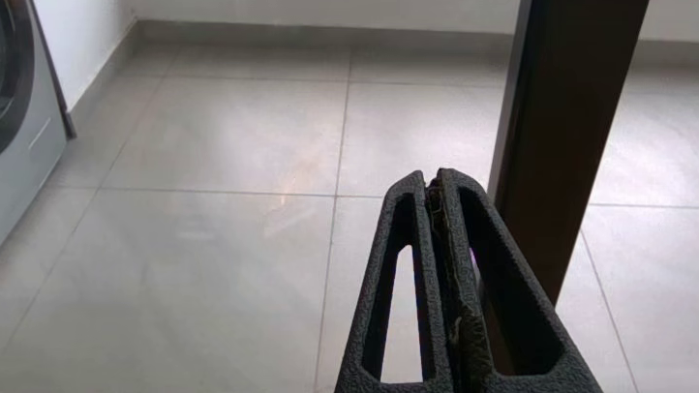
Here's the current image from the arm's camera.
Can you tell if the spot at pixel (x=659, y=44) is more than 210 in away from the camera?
no

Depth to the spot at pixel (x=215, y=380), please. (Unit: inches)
46.6 in

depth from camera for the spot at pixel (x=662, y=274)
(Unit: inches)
54.4 in

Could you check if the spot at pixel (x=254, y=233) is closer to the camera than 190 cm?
yes

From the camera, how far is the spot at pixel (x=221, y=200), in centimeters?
157.8 cm

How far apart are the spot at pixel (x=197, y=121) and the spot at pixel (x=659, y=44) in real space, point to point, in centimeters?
157.0 cm

